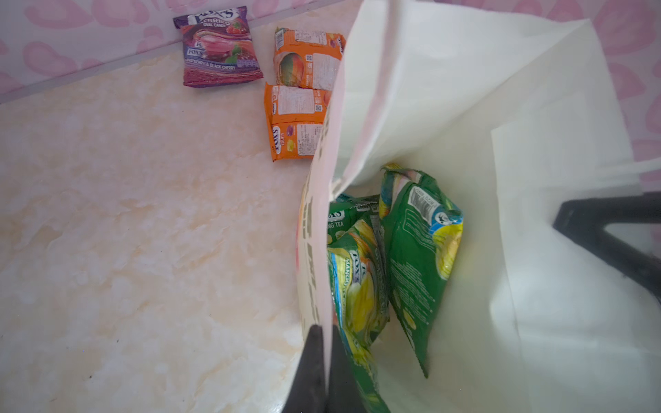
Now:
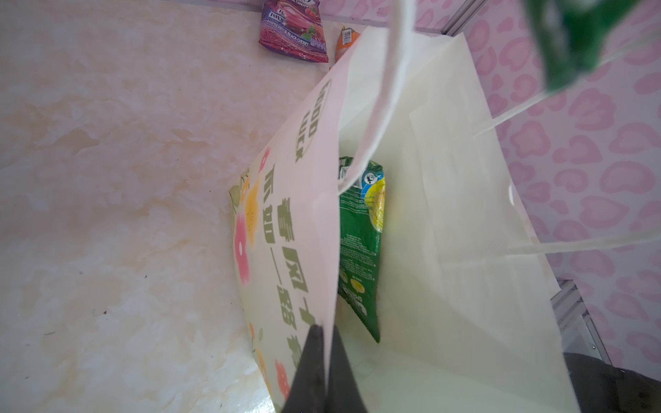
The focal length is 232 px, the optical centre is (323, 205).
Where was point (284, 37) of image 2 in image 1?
[207, 70]
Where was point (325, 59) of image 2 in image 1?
[259, 74]
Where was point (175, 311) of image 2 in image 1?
[146, 367]
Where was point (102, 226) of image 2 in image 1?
[76, 305]
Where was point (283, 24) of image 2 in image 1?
[203, 57]
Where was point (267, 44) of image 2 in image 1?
[193, 84]
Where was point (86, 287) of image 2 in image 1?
[73, 358]
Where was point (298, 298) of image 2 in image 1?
moved
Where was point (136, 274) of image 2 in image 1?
[109, 340]
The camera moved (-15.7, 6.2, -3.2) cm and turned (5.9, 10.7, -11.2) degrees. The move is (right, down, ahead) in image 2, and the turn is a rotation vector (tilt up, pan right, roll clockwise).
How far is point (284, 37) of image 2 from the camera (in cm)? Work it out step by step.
In image 1: (207, 70)
Lens distortion: small, but non-square pixels can throw off triangulation
Depth by eye ~ 40.5 cm
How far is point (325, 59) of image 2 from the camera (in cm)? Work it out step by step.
In image 1: (259, 74)
Lens distortion: small, but non-square pixels can throw off triangulation
Depth by eye ~ 44.7 cm
